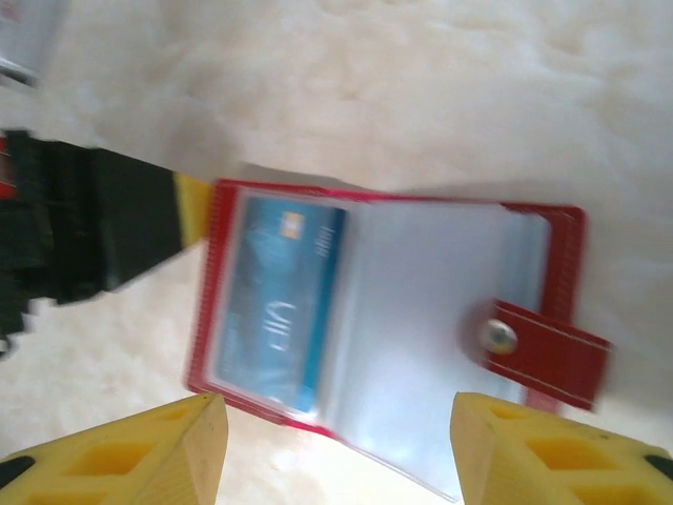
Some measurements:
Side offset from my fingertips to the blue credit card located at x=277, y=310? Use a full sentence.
The left/right gap between the gripper fingers and the blue credit card located at x=277, y=310 measures 26 mm to the left.
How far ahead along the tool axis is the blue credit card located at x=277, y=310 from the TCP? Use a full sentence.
The forward offset of the blue credit card located at x=277, y=310 from the gripper's fingertips along the gripper's pointing direction is 85 mm.
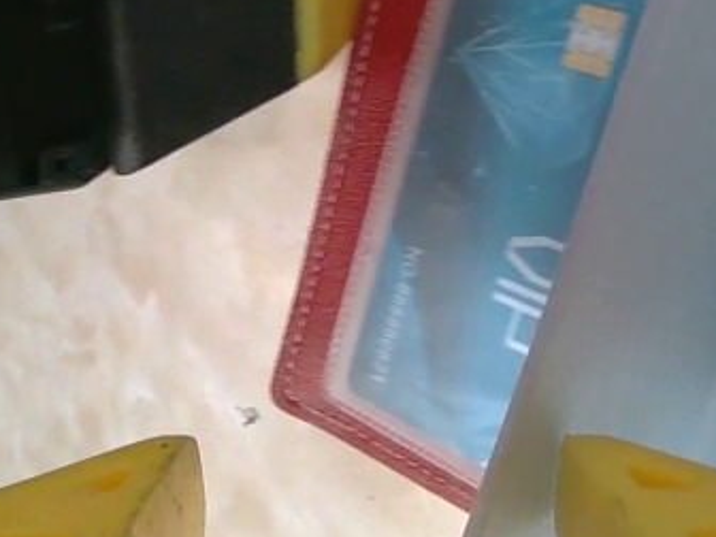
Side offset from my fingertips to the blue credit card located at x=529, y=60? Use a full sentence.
The left/right gap between the gripper fingers and the blue credit card located at x=529, y=60 measures 26 mm to the right.
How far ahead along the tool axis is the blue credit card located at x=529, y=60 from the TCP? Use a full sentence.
The forward offset of the blue credit card located at x=529, y=60 from the gripper's fingertips along the gripper's pointing direction is 68 mm.
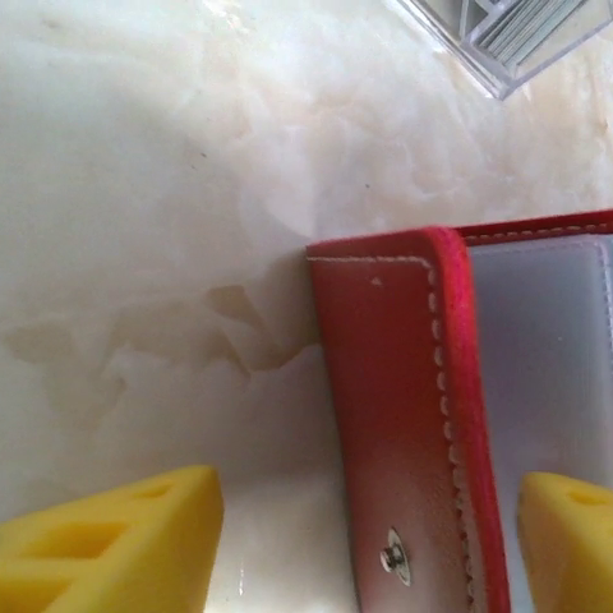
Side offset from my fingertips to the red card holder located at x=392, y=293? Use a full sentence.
The left/right gap between the gripper fingers and the red card holder located at x=392, y=293 measures 4 mm to the right.
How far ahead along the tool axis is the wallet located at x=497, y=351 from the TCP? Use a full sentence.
The forward offset of the wallet located at x=497, y=351 from the gripper's fingertips along the gripper's pointing direction is 11 mm.
